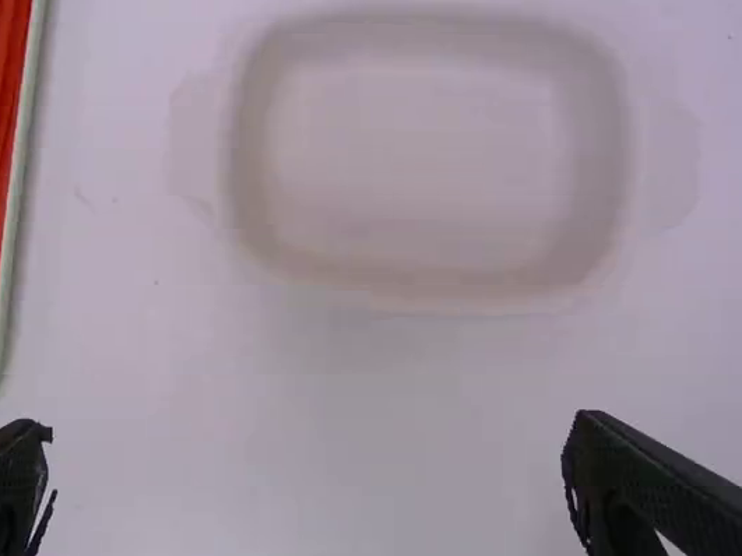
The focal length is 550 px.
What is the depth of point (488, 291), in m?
0.278
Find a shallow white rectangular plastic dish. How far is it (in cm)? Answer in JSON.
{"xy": [428, 148], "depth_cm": 28.8}
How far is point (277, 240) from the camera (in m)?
0.289
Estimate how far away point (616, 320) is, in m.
0.283
